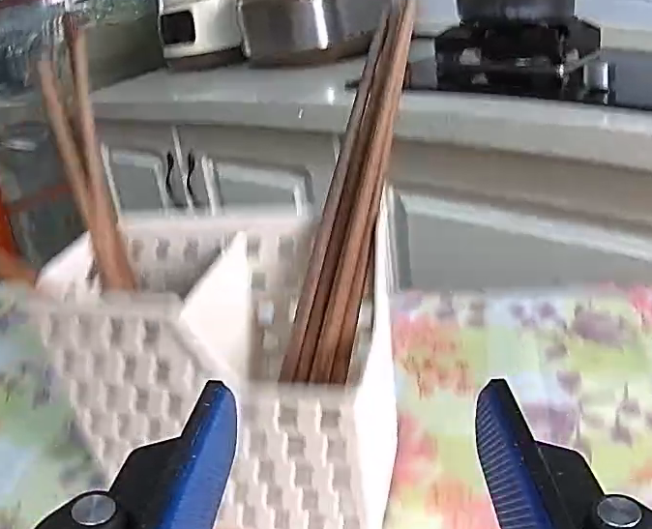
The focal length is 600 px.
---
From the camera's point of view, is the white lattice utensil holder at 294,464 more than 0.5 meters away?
No
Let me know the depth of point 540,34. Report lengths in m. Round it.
Approximately 0.75 meters
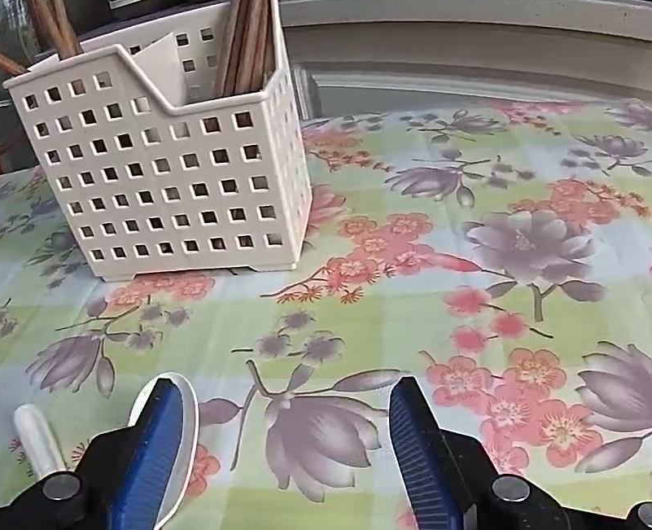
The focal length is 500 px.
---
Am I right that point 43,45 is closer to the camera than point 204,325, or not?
No
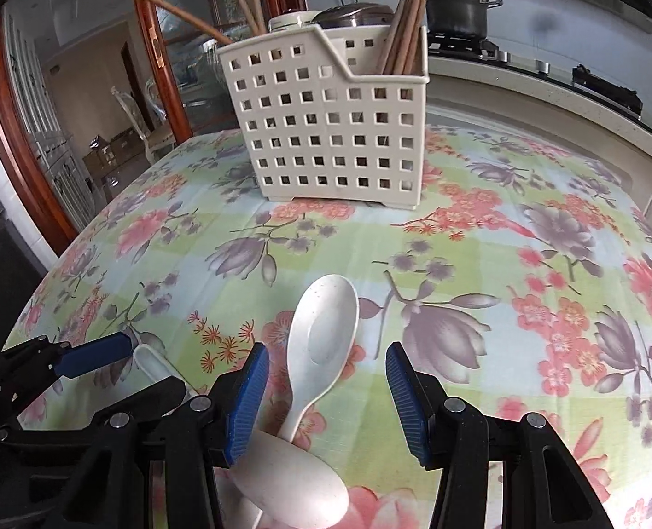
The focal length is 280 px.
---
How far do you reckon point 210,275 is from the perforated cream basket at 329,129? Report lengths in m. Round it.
Approximately 0.14 meters
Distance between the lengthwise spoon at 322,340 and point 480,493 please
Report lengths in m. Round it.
Approximately 0.10 meters
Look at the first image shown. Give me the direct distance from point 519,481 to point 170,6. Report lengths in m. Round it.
Approximately 1.32 meters
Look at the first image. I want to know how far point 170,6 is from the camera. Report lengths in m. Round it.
Approximately 1.20 meters
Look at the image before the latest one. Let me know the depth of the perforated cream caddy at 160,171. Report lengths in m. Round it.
Approximately 0.26 meters
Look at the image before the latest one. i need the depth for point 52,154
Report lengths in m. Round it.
Approximately 0.26 meters
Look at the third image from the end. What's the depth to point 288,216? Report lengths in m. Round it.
Approximately 0.28 meters
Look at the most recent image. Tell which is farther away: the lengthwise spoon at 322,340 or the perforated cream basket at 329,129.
The perforated cream basket
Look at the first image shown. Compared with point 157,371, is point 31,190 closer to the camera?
No
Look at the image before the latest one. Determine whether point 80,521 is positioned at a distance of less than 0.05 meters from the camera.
No
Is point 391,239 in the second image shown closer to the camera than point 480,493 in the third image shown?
No
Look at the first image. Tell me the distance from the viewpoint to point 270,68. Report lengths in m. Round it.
Approximately 1.11 meters
